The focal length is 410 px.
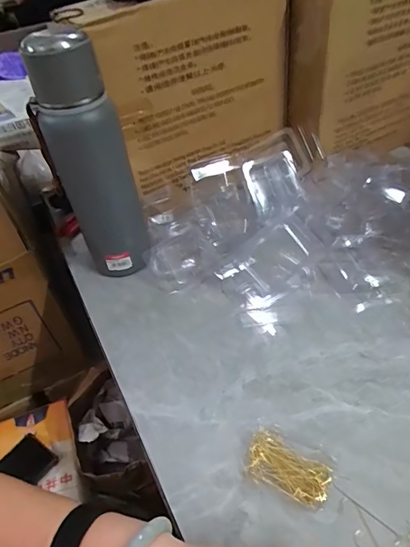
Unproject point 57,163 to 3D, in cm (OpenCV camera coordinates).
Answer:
(-16.0, -11.7, 45.1)

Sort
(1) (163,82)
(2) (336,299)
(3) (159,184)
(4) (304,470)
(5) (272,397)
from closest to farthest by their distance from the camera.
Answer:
(4) (304,470) < (5) (272,397) < (2) (336,299) < (1) (163,82) < (3) (159,184)

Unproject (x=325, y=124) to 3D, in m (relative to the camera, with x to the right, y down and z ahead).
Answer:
(0.178, -0.217, 0.621)

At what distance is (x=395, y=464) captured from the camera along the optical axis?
1.108 feet

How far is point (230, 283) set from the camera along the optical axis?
1.741 feet

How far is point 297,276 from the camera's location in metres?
0.504

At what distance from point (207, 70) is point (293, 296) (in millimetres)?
317

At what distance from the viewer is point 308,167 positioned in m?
0.633

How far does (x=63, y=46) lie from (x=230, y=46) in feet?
0.827

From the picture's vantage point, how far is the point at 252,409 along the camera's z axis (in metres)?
0.390

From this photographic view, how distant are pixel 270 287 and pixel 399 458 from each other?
9.44 inches

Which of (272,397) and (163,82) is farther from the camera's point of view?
(163,82)

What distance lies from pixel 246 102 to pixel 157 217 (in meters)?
0.207

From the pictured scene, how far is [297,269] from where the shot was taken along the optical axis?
505mm

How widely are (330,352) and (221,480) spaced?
178mm

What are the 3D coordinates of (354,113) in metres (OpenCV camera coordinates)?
(0.227, -0.238, 0.638)

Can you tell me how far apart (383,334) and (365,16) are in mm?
408

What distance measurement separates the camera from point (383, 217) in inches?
21.72

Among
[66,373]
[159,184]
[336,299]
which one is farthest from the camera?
[66,373]

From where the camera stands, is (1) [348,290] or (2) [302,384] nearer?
(2) [302,384]

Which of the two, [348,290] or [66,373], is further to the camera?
[66,373]

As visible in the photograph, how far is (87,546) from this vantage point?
269mm

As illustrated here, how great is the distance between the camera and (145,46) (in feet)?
1.629
